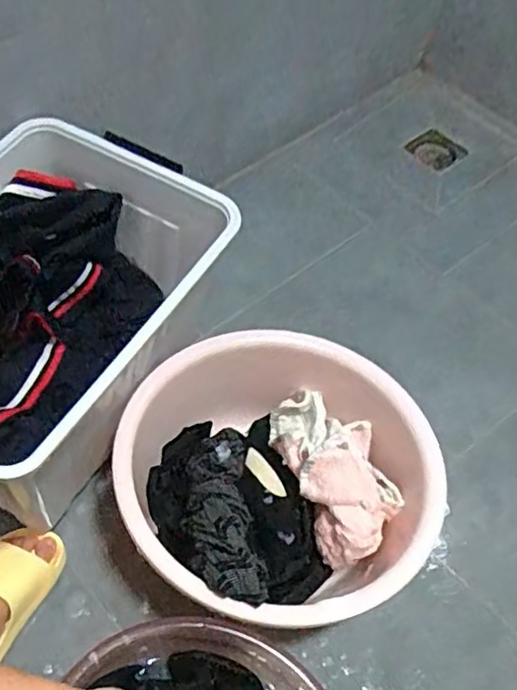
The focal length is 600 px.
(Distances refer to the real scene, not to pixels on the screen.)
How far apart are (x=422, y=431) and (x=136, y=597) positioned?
0.410m

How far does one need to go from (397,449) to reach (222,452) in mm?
230

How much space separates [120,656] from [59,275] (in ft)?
1.687

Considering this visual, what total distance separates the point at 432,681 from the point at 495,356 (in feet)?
1.807

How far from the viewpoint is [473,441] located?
3.279 ft

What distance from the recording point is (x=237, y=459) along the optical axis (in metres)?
0.777

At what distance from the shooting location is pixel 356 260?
1186 mm

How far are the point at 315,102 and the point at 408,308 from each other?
1.409ft

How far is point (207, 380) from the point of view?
0.831m

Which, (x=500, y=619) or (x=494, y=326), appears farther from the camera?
(x=494, y=326)

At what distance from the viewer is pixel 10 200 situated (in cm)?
78.1

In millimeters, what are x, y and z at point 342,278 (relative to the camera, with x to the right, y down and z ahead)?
(128, -95, 1160)

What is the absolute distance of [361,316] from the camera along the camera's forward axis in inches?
43.99

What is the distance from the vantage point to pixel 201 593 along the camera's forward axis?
24.27 inches

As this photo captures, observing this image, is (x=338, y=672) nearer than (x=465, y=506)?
Yes

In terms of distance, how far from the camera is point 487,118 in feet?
4.538

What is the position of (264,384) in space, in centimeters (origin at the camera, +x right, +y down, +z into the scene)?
(0.1, 6.2, 85.4)

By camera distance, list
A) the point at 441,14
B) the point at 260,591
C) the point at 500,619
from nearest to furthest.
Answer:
1. the point at 260,591
2. the point at 500,619
3. the point at 441,14

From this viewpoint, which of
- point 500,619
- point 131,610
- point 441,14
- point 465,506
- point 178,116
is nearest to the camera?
point 131,610

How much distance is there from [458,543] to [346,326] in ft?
1.295

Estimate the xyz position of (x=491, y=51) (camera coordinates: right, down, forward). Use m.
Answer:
(0.378, -0.481, 1.362)

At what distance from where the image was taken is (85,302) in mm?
861

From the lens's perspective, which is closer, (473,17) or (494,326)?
(494,326)
